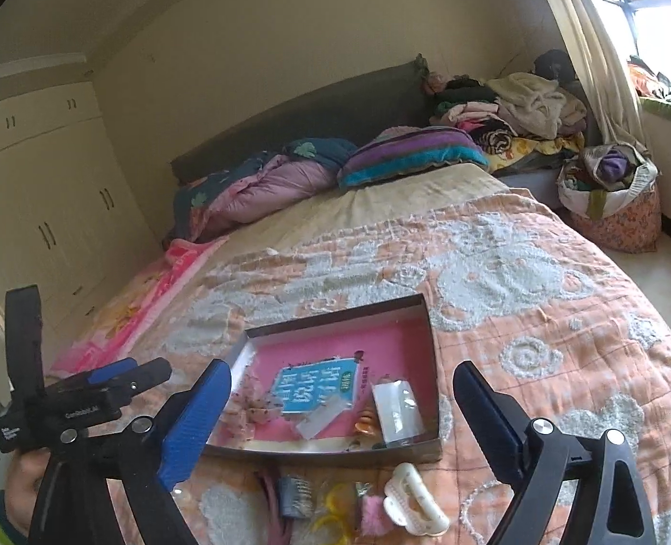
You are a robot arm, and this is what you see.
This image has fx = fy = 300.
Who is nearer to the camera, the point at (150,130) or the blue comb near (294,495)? the blue comb near (294,495)
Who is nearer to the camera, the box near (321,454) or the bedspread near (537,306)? the box
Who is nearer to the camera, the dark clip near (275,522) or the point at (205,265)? the dark clip near (275,522)
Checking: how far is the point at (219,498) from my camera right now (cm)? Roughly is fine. about 24cm
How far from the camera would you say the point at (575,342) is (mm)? about 251mm
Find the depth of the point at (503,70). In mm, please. about 1538mm
